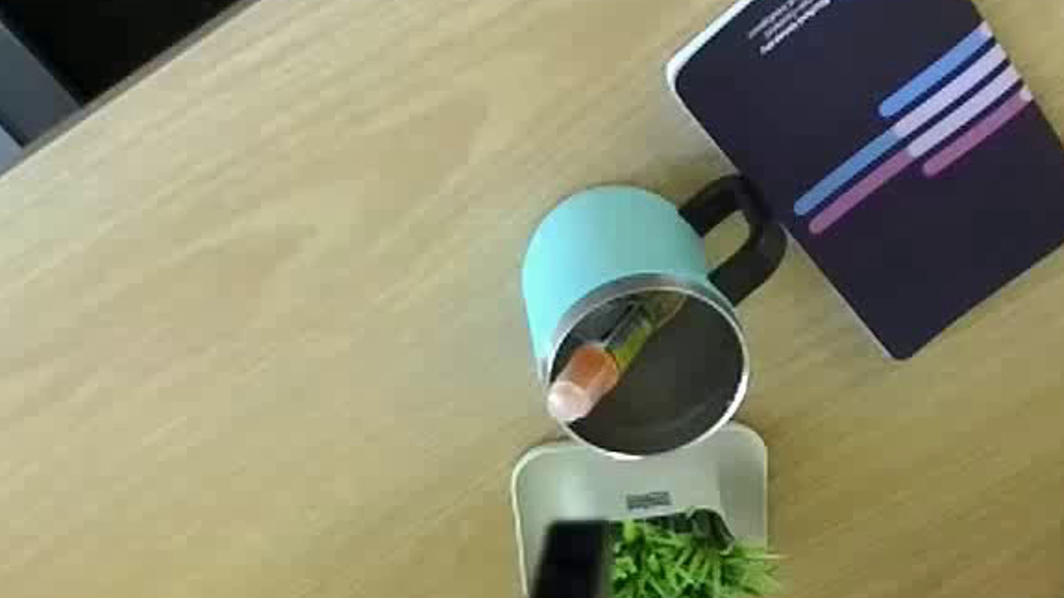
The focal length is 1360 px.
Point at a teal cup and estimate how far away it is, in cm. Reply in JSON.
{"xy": [615, 256], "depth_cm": 58.2}
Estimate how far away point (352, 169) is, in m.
0.623
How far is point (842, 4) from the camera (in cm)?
61.6
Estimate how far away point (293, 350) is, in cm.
66.8
